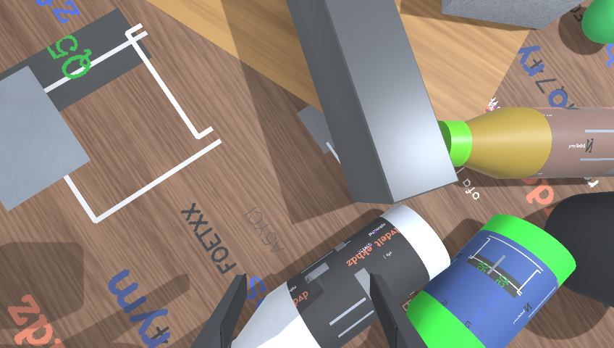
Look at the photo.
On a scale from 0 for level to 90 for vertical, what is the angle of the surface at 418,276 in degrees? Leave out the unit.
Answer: 25
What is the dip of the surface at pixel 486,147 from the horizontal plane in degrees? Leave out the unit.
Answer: 28
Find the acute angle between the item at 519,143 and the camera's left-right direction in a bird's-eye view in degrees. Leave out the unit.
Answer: 1
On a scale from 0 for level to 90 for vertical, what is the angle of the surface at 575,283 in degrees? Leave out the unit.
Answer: 86
